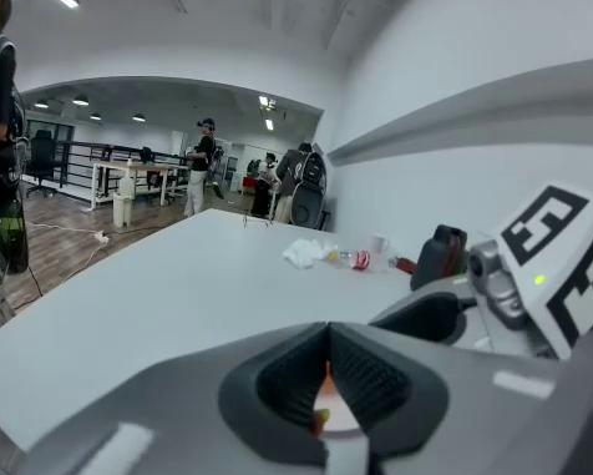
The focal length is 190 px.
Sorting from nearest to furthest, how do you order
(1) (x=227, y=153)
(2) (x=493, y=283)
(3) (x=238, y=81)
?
(2) (x=493, y=283) → (3) (x=238, y=81) → (1) (x=227, y=153)

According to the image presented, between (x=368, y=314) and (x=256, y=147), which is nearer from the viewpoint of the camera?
(x=368, y=314)

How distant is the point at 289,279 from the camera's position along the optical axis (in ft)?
1.398

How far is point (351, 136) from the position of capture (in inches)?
60.95

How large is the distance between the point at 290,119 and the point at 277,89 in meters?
2.167

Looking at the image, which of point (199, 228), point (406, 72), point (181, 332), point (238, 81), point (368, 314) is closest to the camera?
point (181, 332)

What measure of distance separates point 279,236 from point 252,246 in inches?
6.85

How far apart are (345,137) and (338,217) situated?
0.850 metres

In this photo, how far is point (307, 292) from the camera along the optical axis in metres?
0.391

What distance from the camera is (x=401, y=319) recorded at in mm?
149

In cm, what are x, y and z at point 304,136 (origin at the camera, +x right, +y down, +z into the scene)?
(15.5, -245.0, 421.8)

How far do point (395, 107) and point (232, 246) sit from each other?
116.9 centimetres

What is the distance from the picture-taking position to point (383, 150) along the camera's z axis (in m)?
1.281

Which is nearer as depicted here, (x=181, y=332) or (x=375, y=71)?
(x=181, y=332)

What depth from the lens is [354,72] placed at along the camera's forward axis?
1.847 metres

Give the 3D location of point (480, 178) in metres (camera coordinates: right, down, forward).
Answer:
(0.688, -0.220, 0.497)

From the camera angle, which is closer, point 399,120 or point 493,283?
point 493,283

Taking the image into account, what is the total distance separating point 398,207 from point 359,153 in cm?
96.6

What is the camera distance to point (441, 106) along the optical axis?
57.3cm

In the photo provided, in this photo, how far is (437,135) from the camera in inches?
28.82

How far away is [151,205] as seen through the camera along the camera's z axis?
9.807 ft

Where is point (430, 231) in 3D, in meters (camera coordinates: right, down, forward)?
(0.616, -0.025, 0.741)

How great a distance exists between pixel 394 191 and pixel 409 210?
224mm
